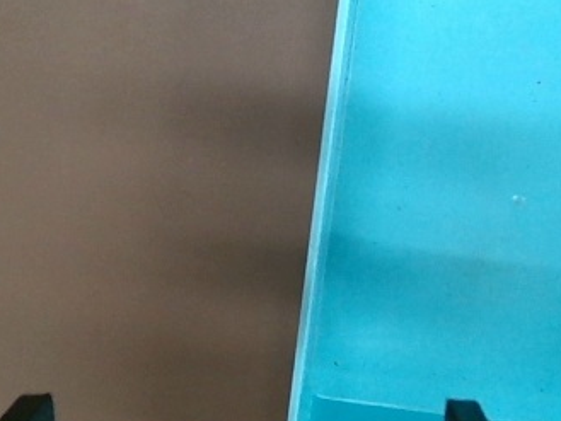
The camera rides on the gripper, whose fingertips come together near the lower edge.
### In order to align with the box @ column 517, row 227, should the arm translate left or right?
right

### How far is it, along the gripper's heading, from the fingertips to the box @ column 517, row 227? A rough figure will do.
approximately 0.24 meters

